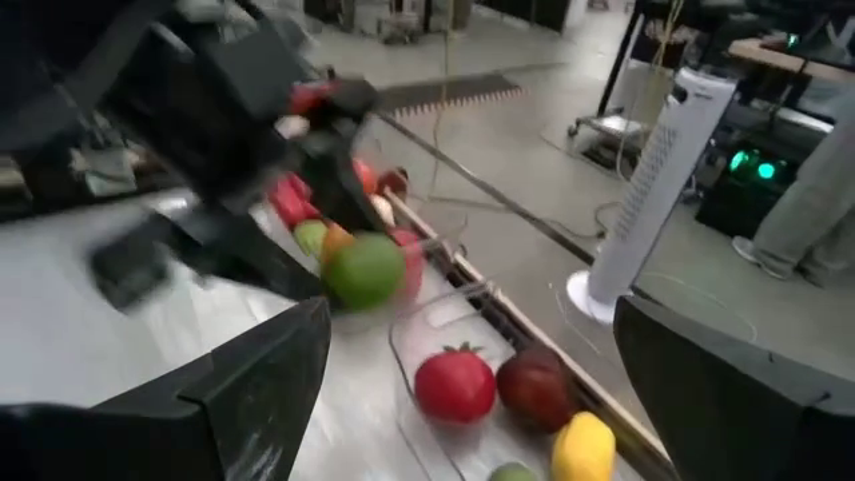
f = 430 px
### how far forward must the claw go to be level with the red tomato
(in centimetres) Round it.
20

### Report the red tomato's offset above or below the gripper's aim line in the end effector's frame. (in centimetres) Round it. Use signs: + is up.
-18

